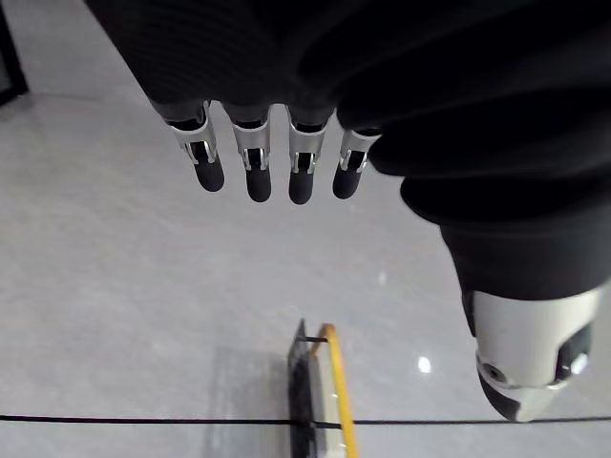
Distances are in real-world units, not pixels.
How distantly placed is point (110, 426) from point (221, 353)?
14.7 centimetres

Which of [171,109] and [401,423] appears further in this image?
[401,423]

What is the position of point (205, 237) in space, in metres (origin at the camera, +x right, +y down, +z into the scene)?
(-0.226, -0.001, 0.606)

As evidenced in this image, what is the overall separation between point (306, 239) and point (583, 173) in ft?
1.963

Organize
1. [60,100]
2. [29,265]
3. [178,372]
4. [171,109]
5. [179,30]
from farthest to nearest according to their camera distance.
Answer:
[60,100] > [29,265] > [178,372] > [171,109] > [179,30]

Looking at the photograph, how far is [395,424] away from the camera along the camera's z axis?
0.421 meters

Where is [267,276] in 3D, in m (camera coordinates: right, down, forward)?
(-0.091, 0.075, 0.567)

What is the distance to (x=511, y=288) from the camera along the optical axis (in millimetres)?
134

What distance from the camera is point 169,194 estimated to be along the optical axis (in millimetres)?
680

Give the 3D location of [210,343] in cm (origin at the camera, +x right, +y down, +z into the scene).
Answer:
(-15.8, 16.0, 44.4)

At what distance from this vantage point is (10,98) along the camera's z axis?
83.3 cm

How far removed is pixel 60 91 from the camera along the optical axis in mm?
933

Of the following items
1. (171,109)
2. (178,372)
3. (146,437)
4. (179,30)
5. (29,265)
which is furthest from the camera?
(29,265)

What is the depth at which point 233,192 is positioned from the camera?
74.1cm

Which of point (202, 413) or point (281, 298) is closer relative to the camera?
point (202, 413)

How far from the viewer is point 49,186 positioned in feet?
2.002

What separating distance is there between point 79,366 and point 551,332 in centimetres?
50.0

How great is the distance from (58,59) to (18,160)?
649 millimetres

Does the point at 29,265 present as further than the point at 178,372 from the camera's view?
Yes

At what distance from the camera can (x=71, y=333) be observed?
1.345 feet

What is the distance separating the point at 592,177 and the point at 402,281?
1.907 feet

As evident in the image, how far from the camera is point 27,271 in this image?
46.3cm

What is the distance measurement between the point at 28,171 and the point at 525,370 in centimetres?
90.0
